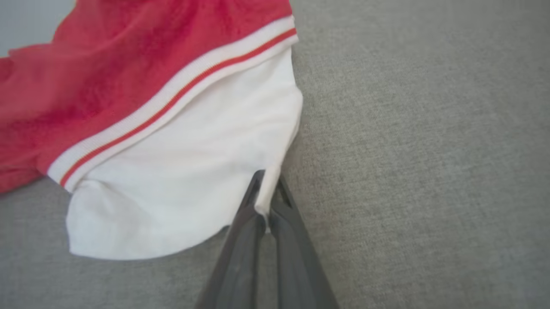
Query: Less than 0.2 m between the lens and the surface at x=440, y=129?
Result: yes
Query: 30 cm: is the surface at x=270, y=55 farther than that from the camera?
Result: no
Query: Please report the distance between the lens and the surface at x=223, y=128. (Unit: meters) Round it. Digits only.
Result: 0.13
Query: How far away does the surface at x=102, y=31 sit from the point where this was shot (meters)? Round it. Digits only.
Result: 0.13
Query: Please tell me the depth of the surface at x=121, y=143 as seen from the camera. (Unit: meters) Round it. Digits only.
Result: 0.12
